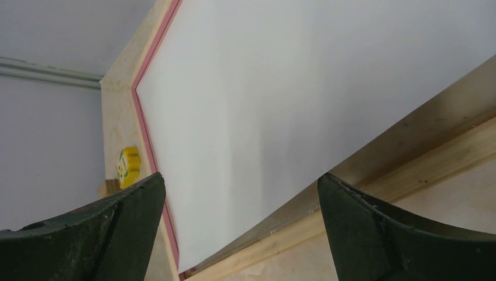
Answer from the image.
gap fingertips the yellow owl block ... 339 millimeters
